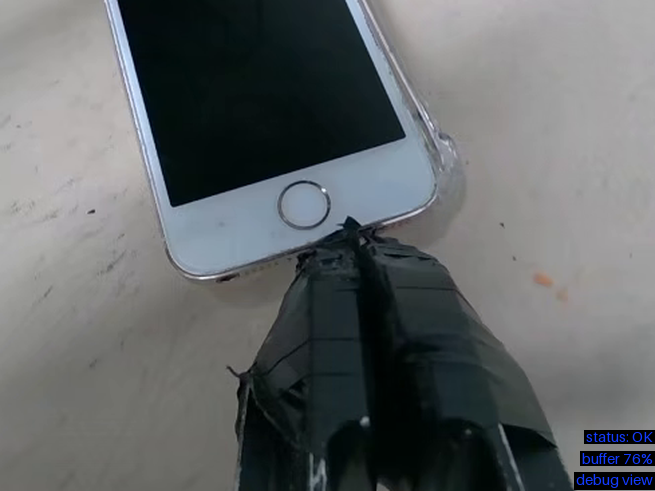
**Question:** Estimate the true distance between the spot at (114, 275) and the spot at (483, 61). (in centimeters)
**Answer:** 10.4 cm

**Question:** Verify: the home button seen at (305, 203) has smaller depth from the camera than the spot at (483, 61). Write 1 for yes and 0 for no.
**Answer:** 1

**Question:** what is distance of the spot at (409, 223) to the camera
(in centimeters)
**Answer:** 11.7 cm

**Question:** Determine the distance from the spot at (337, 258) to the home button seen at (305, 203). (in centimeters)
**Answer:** 2.9 cm

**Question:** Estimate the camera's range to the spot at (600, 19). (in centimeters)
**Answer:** 13.9 cm

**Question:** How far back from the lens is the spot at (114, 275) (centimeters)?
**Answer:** 11.8 cm

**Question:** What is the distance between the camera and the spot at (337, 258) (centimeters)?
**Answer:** 8.5 cm

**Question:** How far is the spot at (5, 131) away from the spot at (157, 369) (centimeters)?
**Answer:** 7.3 cm

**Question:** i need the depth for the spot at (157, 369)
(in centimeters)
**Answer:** 11.3 cm

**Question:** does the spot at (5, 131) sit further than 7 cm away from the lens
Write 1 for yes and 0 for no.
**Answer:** 1

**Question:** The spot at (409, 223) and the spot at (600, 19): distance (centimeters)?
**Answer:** 8.1 cm

